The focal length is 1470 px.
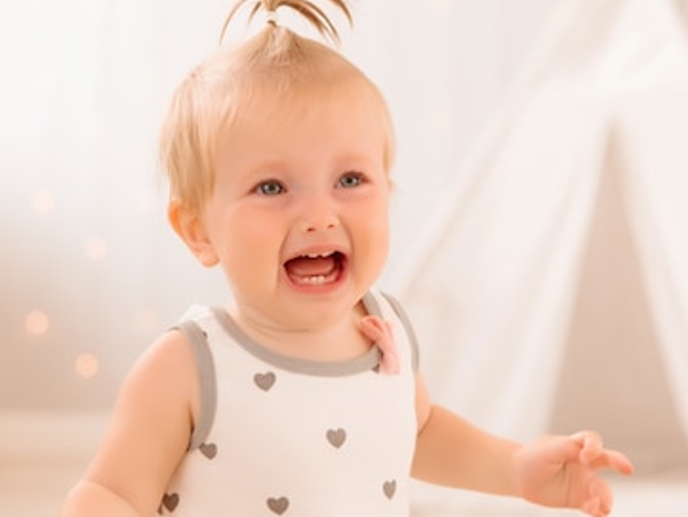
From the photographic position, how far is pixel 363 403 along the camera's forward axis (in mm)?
1054

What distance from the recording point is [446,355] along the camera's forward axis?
2984mm

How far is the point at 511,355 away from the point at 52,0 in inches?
61.1

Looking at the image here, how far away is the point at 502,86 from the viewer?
3.75 meters

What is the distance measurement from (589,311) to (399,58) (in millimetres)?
859

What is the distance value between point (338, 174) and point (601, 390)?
7.79 feet

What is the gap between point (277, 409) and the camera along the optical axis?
1.02 meters

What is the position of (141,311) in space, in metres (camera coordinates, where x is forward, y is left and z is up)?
(3.75, 0.52, -0.14)

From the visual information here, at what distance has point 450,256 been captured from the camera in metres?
2.98

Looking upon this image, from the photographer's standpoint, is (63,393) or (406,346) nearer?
(406,346)

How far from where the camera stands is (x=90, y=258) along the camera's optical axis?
147 inches

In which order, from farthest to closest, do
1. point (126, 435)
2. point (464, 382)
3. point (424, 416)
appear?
point (464, 382) > point (424, 416) > point (126, 435)

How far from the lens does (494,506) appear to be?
9.62 ft

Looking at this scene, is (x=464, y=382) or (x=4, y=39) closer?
(x=464, y=382)

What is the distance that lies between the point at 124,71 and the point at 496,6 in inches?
37.6

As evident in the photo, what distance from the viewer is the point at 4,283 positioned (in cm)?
374

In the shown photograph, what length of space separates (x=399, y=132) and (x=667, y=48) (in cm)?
90

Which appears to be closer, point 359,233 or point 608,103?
point 359,233

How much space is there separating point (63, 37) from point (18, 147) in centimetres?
30

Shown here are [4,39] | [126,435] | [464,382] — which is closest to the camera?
[126,435]

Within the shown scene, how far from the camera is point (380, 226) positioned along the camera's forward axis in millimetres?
1049

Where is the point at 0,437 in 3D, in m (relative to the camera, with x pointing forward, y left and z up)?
(3.74, 0.88, -0.46)

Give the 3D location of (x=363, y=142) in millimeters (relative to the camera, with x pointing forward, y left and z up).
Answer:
(1045, -14, 82)
